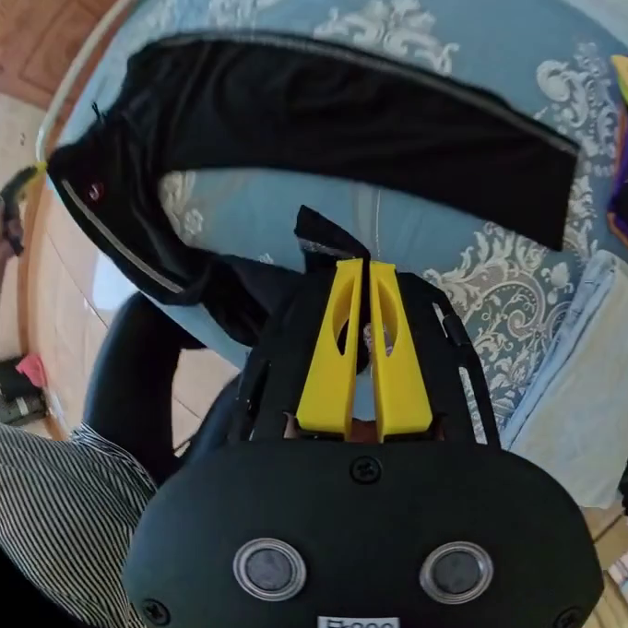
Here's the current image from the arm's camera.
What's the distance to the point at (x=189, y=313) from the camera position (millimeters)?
390 millimeters

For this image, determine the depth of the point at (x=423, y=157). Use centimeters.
25.1 centimeters

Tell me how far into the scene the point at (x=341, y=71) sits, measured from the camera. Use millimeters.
254 millimeters

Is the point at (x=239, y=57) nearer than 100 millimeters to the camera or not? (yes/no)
No

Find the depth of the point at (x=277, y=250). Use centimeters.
32.7 centimeters

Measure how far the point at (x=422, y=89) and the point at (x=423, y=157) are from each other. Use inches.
4.0 inches

